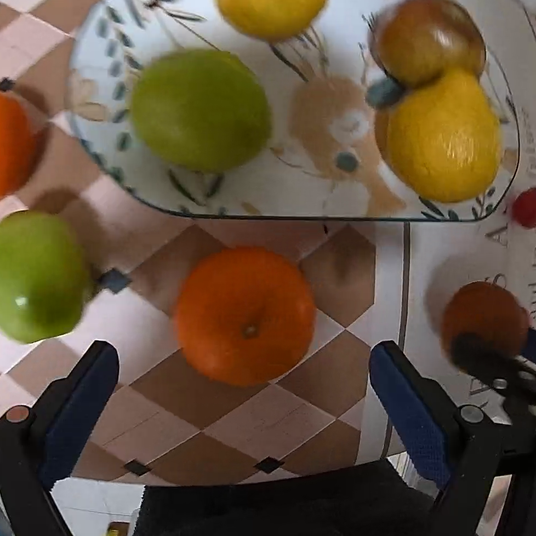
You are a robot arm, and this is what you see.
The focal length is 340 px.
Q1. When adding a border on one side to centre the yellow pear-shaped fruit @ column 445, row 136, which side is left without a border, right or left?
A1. Left

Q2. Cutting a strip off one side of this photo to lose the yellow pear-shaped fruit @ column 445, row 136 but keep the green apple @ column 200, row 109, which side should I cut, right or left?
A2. Right

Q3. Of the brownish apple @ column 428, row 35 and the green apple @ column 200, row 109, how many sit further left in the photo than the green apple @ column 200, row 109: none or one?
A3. None

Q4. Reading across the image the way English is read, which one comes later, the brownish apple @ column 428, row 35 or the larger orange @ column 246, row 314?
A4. The brownish apple

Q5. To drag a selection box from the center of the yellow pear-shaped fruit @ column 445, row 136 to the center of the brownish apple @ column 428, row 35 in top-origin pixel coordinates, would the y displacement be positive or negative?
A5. Negative

